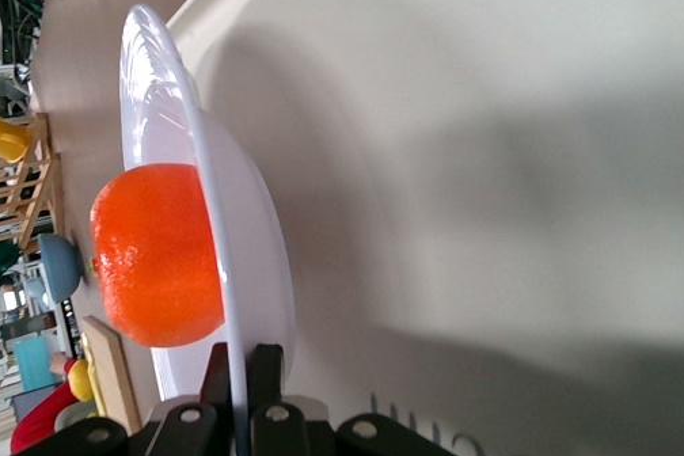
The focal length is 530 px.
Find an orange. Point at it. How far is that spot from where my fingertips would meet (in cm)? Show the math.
Where the fingertips would meet: pixel (248, 371), depth: about 16.4 cm
Orange: pixel (154, 265), depth: about 17.7 cm
Ahead = object depth - fingertip depth = 17.7 - 16.4 = 1.3 cm
Right of the fingertips: about -3.3 cm
Down from the fingertips: about -3.1 cm
Total distance = sqrt(ahead^2 + right^2 + down^2) = sqrt(1.3^2 + (-3.3)^2 + (-3.1)^2) = 4.7 cm
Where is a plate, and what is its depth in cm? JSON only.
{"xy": [166, 124], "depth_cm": 23.9}
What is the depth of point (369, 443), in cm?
10.5
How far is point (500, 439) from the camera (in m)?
0.15
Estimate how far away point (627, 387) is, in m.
0.11
